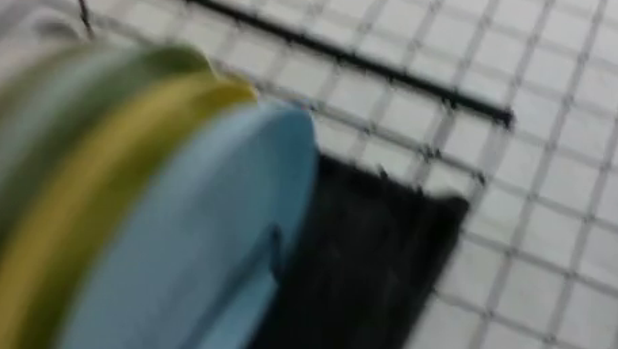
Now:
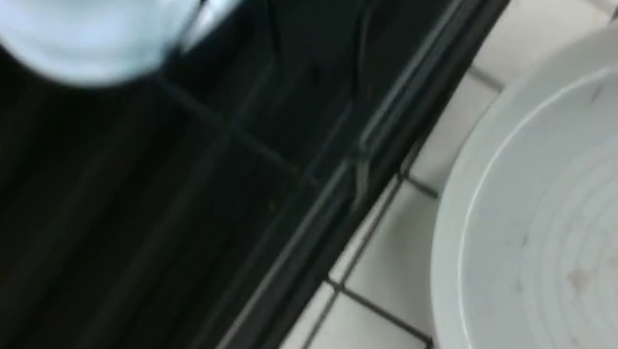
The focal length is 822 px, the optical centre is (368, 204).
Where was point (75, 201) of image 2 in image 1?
out of view
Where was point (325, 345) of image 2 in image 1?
out of view
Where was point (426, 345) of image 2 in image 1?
out of view
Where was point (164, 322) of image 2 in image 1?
out of view
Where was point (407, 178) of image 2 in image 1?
out of view
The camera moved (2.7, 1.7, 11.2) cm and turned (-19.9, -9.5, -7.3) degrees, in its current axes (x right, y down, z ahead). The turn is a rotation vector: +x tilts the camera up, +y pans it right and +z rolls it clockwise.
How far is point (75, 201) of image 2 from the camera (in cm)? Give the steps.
Match in image 1: out of view, so can't triangulate
Estimated depth ~ 31.6 cm
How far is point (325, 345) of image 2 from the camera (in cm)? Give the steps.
Match in image 1: out of view, so can't triangulate
Estimated depth ~ 31.5 cm
